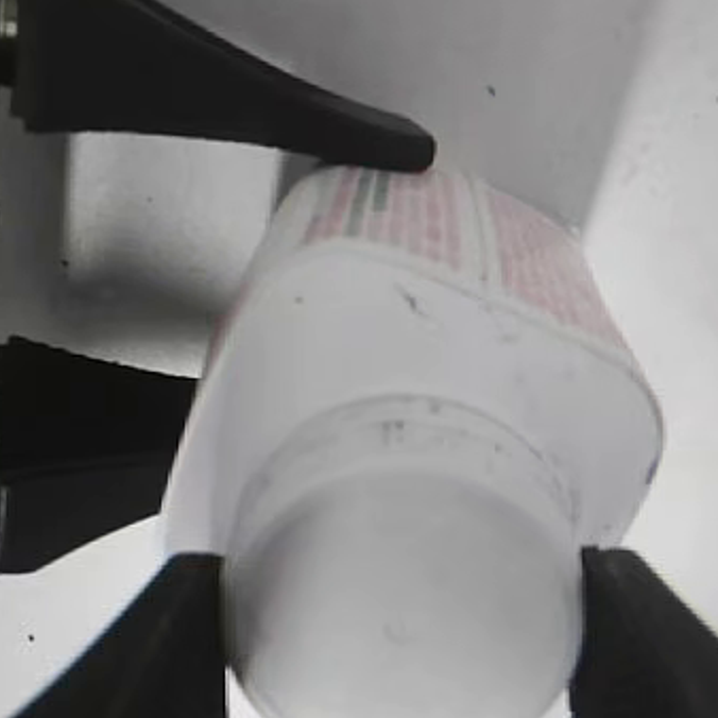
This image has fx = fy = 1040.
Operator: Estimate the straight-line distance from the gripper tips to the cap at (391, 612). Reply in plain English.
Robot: From the end effector fingertips to the cap at (391, 612) it is 1.2 cm.
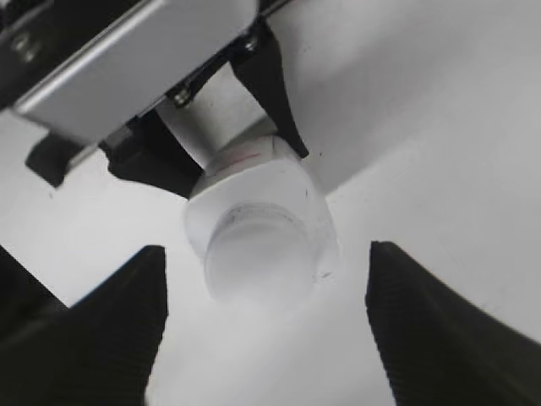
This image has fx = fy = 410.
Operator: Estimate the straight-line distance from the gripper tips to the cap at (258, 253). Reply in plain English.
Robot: From the end effector fingertips to the cap at (258, 253) it is 2.9 cm.
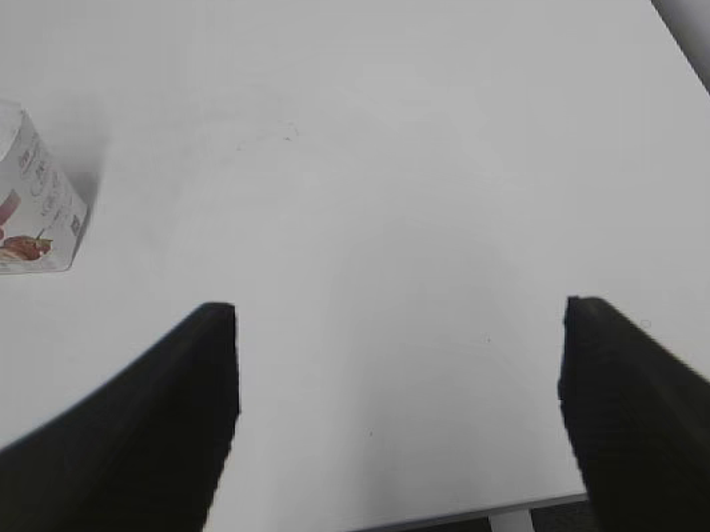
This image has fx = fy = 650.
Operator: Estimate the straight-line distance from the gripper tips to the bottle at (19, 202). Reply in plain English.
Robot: From the end effector fingertips to the bottle at (19, 202) it is 35.7 cm.
